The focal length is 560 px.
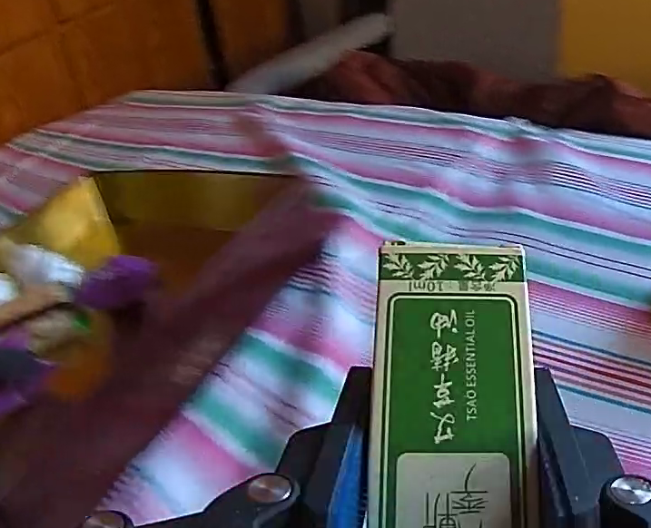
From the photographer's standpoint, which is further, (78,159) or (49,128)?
(49,128)

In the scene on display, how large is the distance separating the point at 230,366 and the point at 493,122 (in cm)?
35.1

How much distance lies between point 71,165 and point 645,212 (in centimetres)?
68.8

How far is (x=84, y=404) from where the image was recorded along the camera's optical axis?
0.226 meters

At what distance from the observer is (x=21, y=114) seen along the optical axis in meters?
0.986

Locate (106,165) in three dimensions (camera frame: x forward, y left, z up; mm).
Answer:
(656, 278, 117)

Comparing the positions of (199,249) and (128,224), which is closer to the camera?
(199,249)

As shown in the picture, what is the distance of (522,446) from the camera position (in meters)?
0.088

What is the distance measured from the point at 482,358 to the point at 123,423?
0.668ft

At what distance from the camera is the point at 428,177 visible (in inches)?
17.07

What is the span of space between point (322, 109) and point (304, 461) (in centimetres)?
57.2

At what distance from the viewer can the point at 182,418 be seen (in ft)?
0.902

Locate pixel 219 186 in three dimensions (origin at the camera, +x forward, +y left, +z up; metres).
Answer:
(0.411, 0.080, 0.056)

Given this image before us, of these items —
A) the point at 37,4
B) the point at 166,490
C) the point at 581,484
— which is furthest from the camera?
the point at 37,4

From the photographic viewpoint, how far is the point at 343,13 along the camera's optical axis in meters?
1.231

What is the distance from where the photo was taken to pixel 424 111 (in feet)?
1.820

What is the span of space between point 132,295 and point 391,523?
0.311 meters

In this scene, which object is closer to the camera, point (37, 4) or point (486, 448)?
point (486, 448)

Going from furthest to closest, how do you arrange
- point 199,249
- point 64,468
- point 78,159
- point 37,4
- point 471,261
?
point 37,4
point 78,159
point 199,249
point 64,468
point 471,261

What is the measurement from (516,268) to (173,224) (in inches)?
15.79

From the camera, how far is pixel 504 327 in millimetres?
100

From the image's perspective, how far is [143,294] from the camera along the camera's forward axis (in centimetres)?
36.9

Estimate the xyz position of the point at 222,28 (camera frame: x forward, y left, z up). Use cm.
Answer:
(132.9, 28.4, 59.0)
